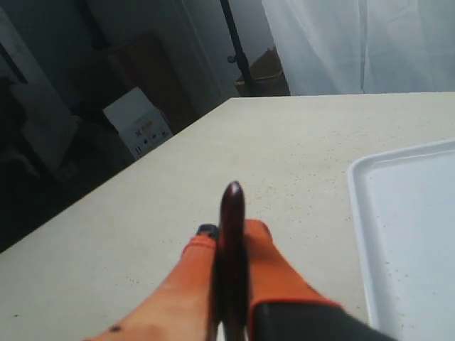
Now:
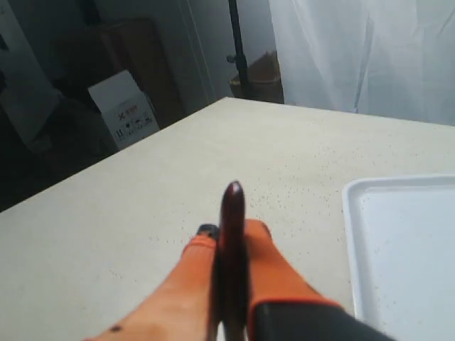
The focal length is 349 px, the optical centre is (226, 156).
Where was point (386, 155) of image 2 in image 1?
[391, 129]
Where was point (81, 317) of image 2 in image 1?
[103, 324]
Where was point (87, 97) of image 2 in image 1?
[103, 118]
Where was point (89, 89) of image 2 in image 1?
[103, 110]
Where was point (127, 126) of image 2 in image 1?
[145, 142]
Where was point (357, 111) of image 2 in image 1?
[363, 91]
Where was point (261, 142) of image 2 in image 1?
[266, 135]
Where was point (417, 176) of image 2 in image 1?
[423, 145]
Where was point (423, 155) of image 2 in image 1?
[429, 124]
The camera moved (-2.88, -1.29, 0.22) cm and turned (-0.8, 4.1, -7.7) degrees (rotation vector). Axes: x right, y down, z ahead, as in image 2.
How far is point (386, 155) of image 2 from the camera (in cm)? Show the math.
Match in image 1: (391, 129)
Lens distortion: small
Corrected for the turn = (391, 129) rotated by (0.8, -4.1, 7.7) degrees = (364, 145)
Parallax in x = 364 - 386 = -22 px
Pixels from centre = 364 - 226 = 138 px
Depth = (focal length × move right - pixels from centre × move ahead) / parallax = (349 × (-2.88) - 138 × 0.22) / (-22) = (-1005.12 - 30.36) / (-22) = -1035.48 / (-22) = 47.1 cm
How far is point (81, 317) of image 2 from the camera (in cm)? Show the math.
Match in image 1: (103, 324)
Lens distortion: small
Corrected for the turn = (103, 324) rotated by (0.8, -4.1, 7.7) degrees = (53, 303)
Parallax in x = 53 - 81 = -28 px
Pixels from centre = 53 - 226 = -173 px
Depth = (focal length × move right - pixels from centre × move ahead) / parallax = (349 × (-2.88) - (-173) × 0.22) / (-28) = (-1005.12 - (-38.06)) / (-28) = -967.06 / (-28) = 34.5 cm
